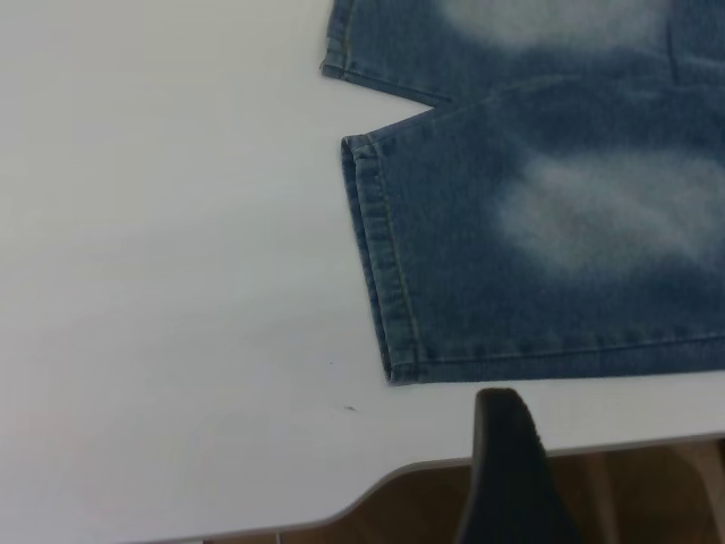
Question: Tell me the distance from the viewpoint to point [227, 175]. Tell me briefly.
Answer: The range from the camera to point [227, 175] is 19.1 inches.

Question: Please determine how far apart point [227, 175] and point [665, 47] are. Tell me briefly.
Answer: Point [227, 175] and point [665, 47] sit about 12.6 inches from each other.

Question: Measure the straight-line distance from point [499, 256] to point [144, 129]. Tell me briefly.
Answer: The distance from point [499, 256] to point [144, 129] is 10.5 inches.

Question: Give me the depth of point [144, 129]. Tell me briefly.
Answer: Measured from the camera, point [144, 129] is 19.7 inches away.

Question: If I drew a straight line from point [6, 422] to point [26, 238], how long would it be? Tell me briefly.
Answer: The Euclidean distance from point [6, 422] to point [26, 238] measures 4.9 inches.

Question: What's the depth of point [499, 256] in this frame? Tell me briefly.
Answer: Point [499, 256] sits 17.8 inches from the camera.

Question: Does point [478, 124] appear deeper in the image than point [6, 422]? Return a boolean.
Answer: True

